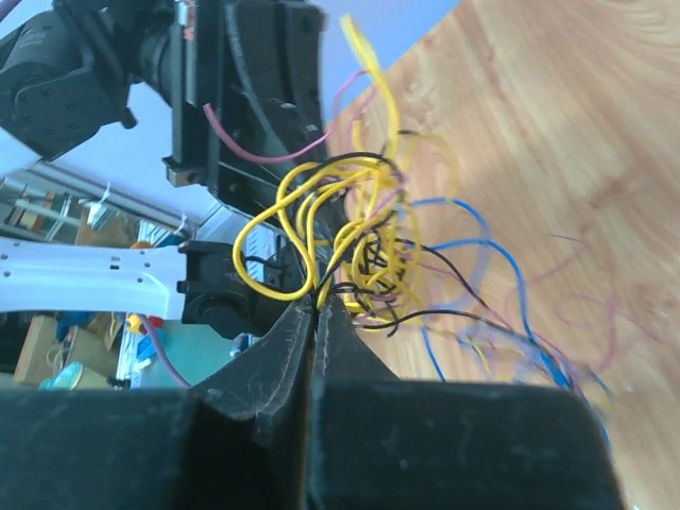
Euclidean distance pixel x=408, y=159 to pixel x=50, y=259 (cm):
37.3
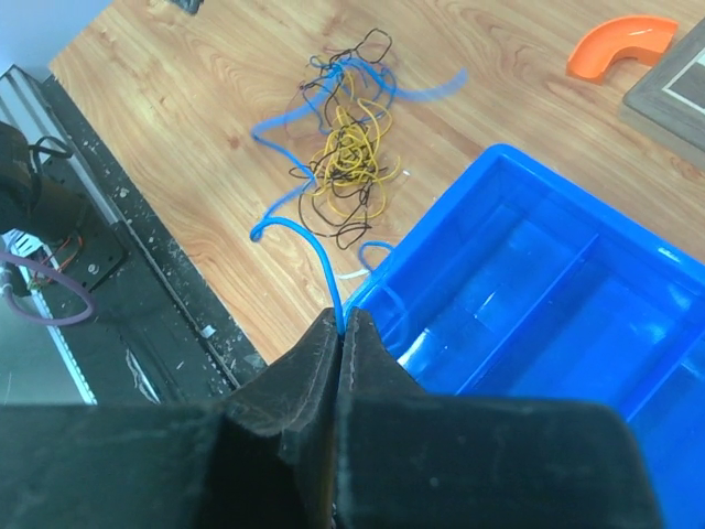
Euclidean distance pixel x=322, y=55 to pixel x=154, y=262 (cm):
28.7
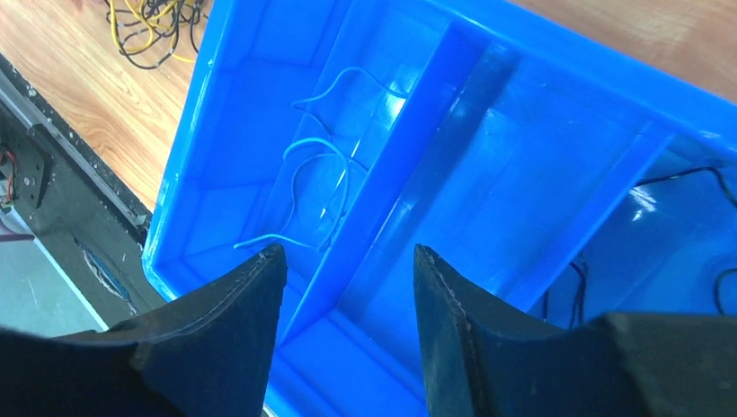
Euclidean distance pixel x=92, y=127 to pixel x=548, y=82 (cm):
39.7
